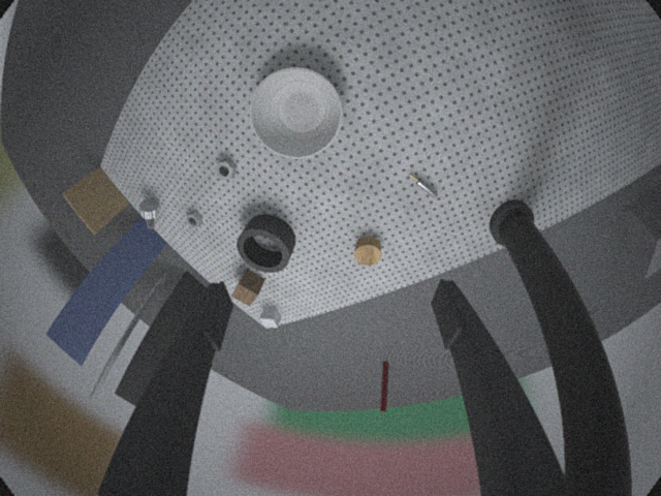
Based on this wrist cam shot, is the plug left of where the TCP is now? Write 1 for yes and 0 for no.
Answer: 0
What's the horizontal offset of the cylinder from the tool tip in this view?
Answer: 0.065 m right
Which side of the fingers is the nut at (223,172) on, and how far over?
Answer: 0.183 m left
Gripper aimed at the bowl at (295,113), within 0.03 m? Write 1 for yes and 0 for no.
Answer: 0
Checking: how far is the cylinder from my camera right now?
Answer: 0.428 m
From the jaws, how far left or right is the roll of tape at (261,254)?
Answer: 0.136 m left
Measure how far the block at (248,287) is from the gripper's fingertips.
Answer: 0.445 m
